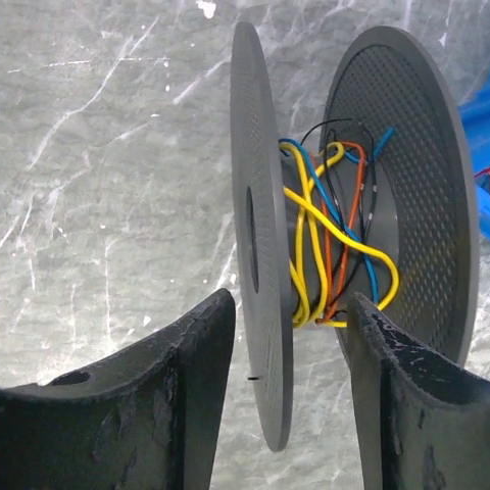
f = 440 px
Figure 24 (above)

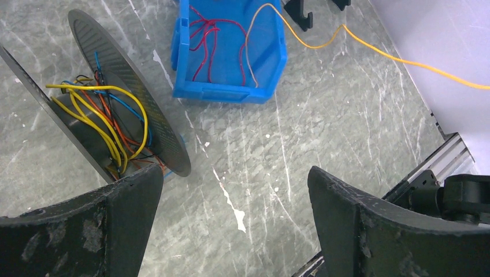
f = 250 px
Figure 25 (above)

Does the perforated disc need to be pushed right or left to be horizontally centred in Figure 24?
Left
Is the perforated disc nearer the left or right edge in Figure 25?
Left
